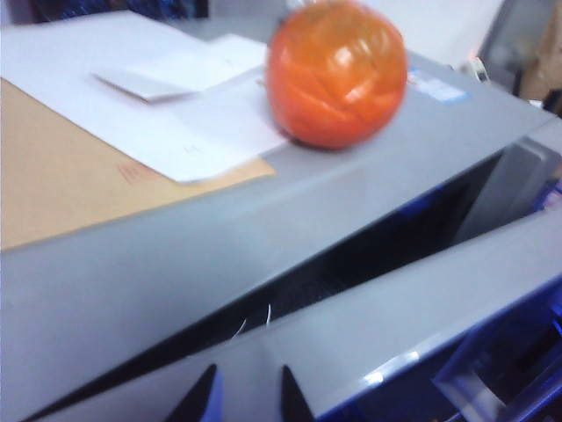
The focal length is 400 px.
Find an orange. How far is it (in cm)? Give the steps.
Pixel: (338, 72)
Edge pixels: (266, 74), (407, 74)
Span in pixels = 407 - 266 = 141 px
True span ≈ 7.0 cm
Distance from the camera = focal length × true span / span in pixels = 400 × 7.0 / 141 = 19.9 cm
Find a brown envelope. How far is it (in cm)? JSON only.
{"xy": [71, 168], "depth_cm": 17.3}
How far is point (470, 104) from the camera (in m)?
0.32
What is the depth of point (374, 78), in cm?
18.5
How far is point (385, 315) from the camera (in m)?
0.13
